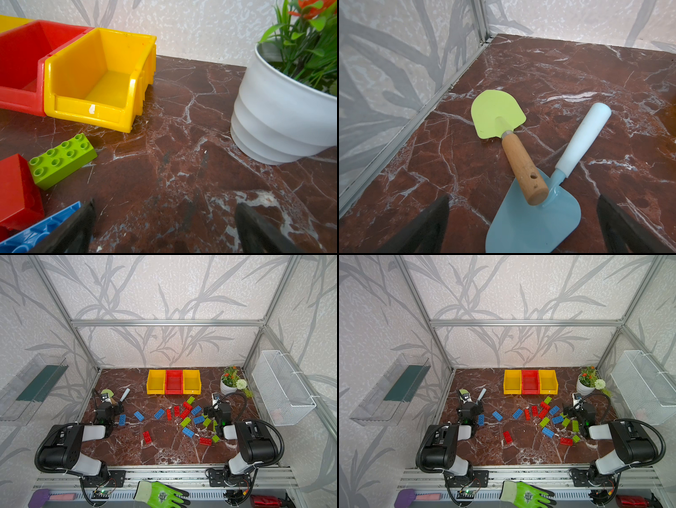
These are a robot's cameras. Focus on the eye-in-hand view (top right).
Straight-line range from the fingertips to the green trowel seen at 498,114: 14.7 cm.
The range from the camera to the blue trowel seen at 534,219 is 13.6 cm.
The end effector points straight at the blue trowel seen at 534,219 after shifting 1.1 cm right and 5.0 cm down.
